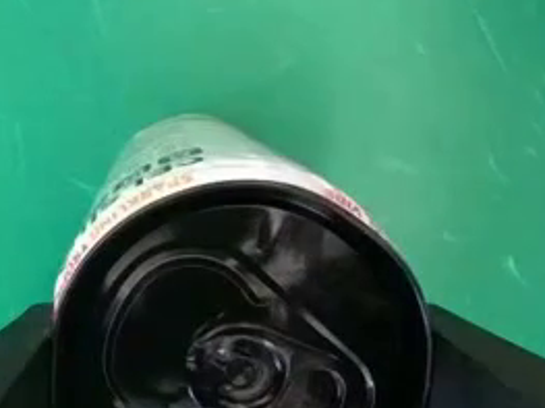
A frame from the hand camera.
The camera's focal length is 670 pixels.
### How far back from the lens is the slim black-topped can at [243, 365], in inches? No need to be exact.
Looks like 4 in.

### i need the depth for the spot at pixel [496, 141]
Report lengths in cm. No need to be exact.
Approximately 27 cm.

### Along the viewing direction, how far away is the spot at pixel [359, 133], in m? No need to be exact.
Maybe 0.26 m.

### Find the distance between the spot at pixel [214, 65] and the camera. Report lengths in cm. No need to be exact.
Roughly 25 cm from the viewpoint.

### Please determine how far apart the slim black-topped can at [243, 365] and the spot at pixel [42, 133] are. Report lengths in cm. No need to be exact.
Just about 19 cm.

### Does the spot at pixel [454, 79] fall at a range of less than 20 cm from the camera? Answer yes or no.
No

